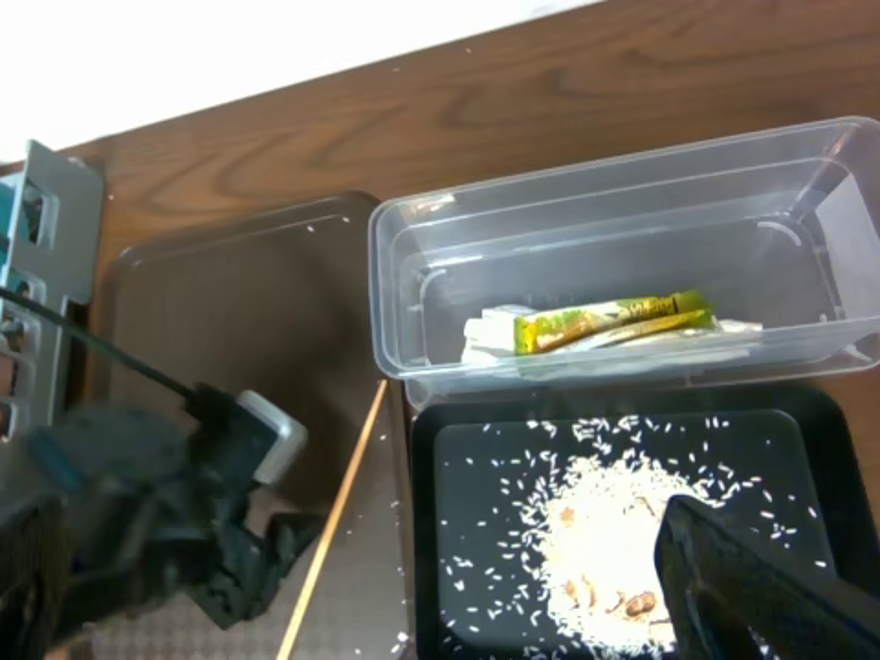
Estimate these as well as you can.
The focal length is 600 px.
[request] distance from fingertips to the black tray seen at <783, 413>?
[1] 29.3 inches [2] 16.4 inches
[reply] [2] 16.4 inches
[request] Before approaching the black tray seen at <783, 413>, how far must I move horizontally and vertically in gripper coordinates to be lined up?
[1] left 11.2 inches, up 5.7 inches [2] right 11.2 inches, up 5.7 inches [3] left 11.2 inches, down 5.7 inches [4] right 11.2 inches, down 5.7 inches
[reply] [4] right 11.2 inches, down 5.7 inches
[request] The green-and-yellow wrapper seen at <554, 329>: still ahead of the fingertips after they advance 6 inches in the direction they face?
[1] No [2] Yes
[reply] [2] Yes
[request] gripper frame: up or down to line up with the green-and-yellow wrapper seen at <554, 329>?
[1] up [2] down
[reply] [2] down
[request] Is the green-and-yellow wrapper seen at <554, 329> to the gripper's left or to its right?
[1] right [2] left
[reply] [1] right
